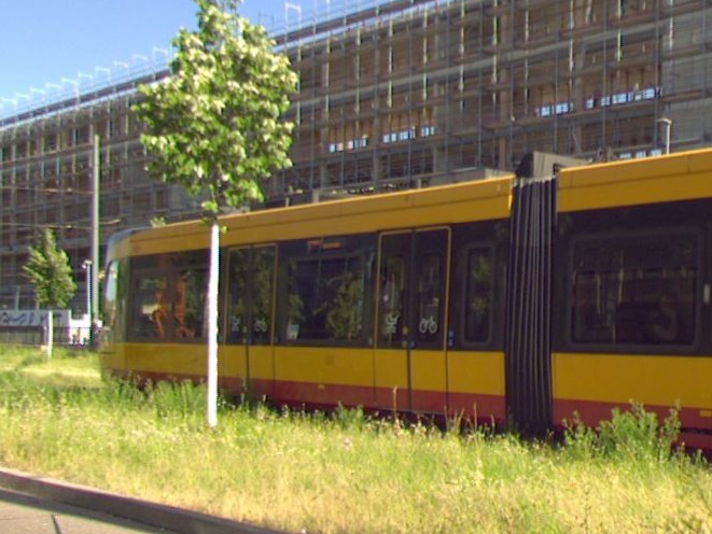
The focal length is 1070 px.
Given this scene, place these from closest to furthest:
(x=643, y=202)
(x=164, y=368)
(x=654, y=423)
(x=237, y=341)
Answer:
(x=654, y=423)
(x=643, y=202)
(x=237, y=341)
(x=164, y=368)

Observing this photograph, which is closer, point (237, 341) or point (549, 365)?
point (549, 365)

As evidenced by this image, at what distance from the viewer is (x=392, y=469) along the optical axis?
931cm

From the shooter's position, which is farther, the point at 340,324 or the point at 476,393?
the point at 340,324

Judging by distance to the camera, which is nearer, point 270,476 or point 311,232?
point 270,476

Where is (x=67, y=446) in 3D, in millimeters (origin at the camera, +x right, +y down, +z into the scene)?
(-2745, 1701, 10951)

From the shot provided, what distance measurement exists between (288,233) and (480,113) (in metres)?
50.2

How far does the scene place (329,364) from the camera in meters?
15.7

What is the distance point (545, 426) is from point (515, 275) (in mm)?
1817

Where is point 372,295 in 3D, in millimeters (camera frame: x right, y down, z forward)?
(259, 390, 15156)

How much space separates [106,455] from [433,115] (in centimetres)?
5448

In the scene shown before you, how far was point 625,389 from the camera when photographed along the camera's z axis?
11.1 m

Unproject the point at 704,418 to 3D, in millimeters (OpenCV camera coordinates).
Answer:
(3523, 1487, 10432)

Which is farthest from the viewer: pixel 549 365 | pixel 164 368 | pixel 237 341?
pixel 164 368

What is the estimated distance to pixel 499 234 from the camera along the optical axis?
13.3 metres

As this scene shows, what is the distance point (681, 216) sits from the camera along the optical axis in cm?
1085

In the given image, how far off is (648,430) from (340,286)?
265 inches

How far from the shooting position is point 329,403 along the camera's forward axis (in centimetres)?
1574

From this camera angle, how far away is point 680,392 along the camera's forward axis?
10666 mm

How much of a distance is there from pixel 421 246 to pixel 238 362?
482 centimetres

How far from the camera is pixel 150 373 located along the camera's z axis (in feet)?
66.6

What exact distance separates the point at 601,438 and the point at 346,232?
6.54 m

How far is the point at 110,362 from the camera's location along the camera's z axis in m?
21.6
